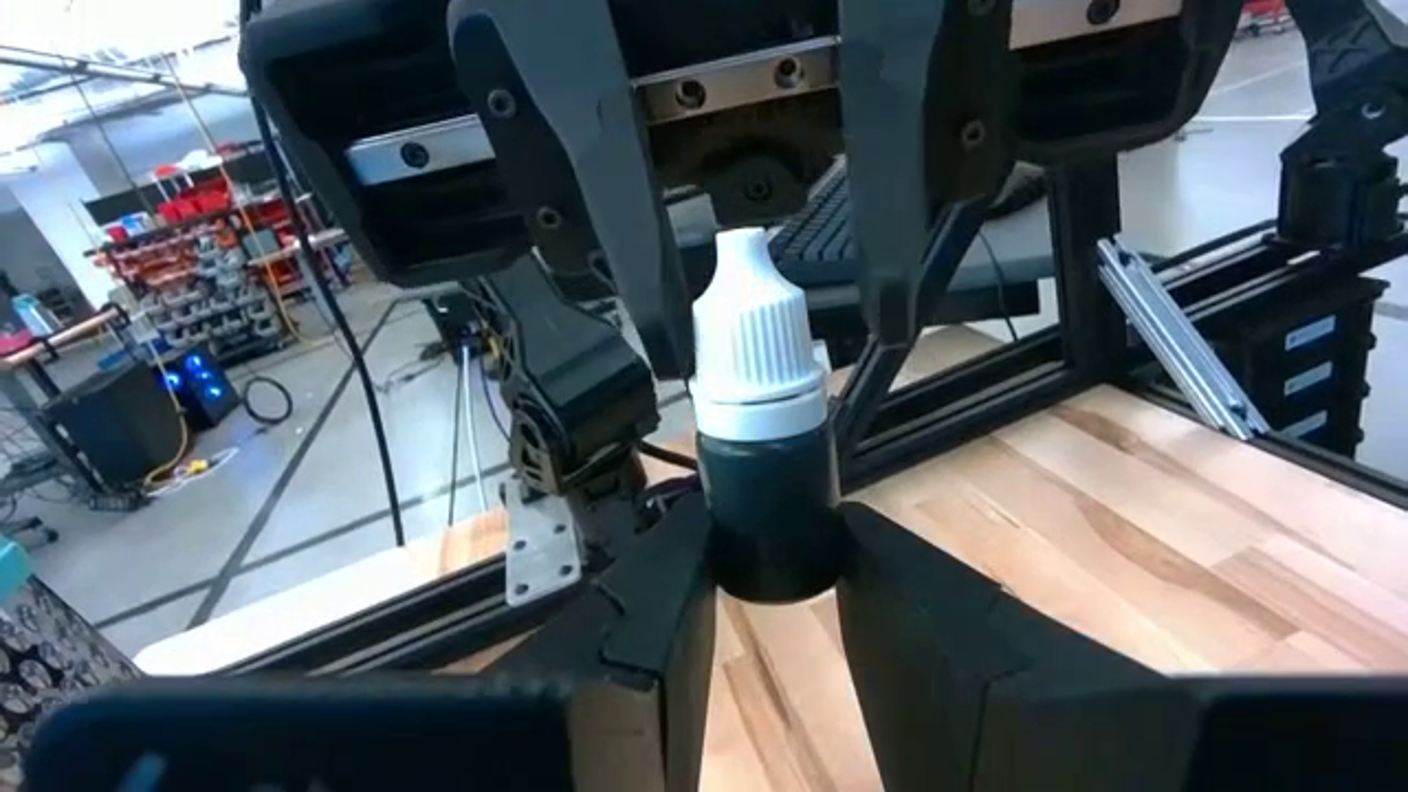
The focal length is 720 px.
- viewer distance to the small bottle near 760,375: 3.3 inches
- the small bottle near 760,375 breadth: 0.6 inches
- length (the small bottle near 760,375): 1.9 inches
